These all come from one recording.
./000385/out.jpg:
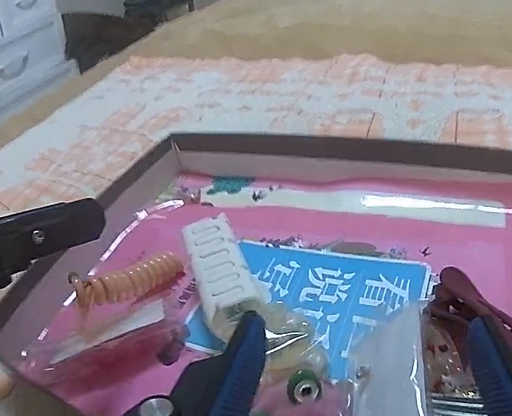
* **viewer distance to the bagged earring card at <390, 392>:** 14.5 cm.
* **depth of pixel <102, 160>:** 44.5 cm.
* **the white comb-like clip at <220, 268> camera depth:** 21.5 cm.
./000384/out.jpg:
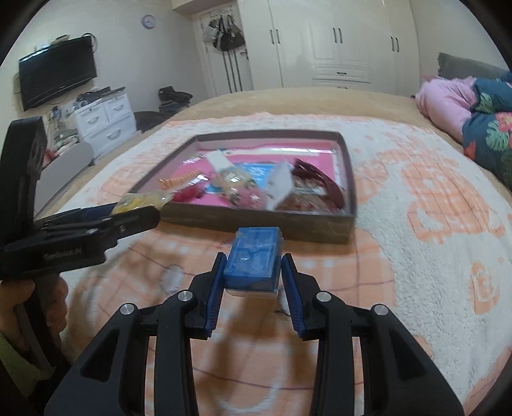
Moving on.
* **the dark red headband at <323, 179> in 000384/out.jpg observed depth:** 21.1 cm.
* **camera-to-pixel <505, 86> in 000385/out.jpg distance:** 40.5 cm.
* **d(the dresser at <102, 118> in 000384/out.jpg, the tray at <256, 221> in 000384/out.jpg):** 163.2 cm.
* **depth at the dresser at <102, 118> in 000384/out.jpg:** 106.0 cm.
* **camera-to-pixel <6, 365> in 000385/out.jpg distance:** 19.3 cm.
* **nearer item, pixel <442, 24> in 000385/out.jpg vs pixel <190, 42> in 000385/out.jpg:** Pixel <442, 24> in 000385/out.jpg.
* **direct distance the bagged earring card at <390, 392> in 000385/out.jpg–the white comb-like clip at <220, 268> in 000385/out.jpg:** 10.1 cm.
